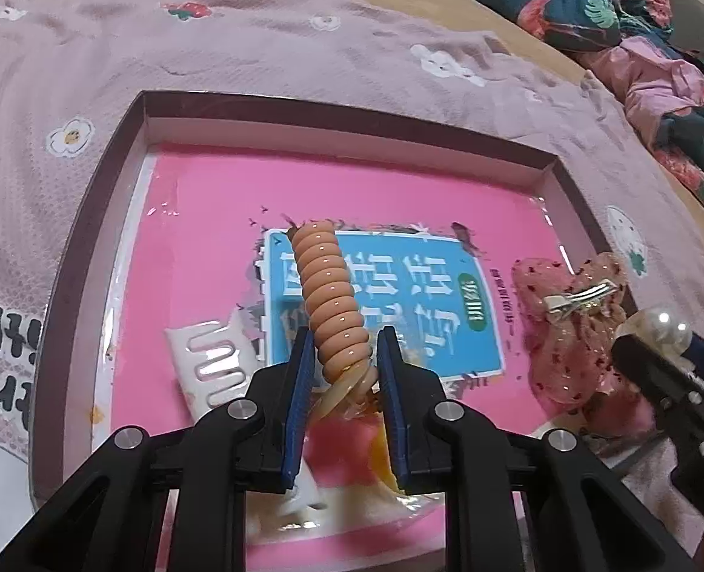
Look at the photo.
Q: Is pixel (574,470) further away from the camera than pixel (612,189)?
A: no
Q: Does pixel (554,192) appear deeper in the image than pixel (468,40)?
A: no
Q: Q: distance between pixel (612,189) and pixel (554,192)? No need to be exact.
A: 13 centimeters
Q: Give the depth of pixel (447,126) relative to the camera. No need to be exact.
A: 22 centimeters
